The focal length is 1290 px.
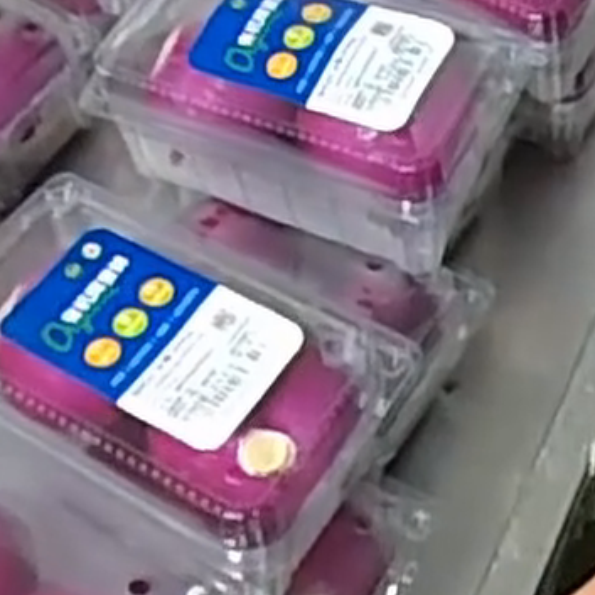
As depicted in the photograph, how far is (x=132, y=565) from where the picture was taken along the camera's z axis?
0.464 metres

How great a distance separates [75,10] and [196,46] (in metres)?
0.183

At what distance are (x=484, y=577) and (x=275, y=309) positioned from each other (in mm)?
154

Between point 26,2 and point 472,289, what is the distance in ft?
0.949

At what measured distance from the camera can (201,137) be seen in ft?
1.745

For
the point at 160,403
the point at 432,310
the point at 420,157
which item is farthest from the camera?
the point at 432,310

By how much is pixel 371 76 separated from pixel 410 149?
0.127ft

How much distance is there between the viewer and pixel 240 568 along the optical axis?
433 mm

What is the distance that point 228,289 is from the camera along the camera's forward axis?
475 millimetres

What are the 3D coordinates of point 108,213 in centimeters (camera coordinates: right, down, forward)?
(-7.9, -3.5, 53.8)

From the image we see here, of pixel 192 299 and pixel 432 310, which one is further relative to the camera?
pixel 432 310

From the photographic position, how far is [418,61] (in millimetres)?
512

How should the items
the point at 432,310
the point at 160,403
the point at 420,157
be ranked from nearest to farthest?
the point at 160,403
the point at 420,157
the point at 432,310

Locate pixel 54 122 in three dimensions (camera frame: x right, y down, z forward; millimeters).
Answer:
(-128, -92, 678)

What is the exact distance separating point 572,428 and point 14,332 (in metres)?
0.245

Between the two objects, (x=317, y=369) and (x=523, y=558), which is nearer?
(x=317, y=369)

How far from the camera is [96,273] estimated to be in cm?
48.6

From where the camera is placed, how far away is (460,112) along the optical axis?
51.6 centimetres

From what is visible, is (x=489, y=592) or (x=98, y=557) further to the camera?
(x=489, y=592)

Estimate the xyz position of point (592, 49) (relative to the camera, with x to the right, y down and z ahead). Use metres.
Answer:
(0.144, -0.120, 0.617)

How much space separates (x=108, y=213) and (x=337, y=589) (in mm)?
177

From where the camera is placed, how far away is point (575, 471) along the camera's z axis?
1.830 feet

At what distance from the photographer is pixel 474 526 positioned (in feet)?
1.915
